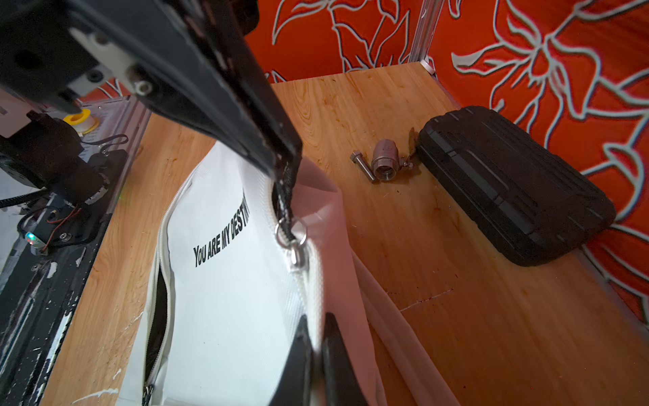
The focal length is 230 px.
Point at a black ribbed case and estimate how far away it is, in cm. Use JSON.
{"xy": [509, 183], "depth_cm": 31.0}
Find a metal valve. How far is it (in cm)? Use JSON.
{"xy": [384, 161], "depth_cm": 38.0}
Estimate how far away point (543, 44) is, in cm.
35.4
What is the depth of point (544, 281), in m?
0.30
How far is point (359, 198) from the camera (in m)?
0.39
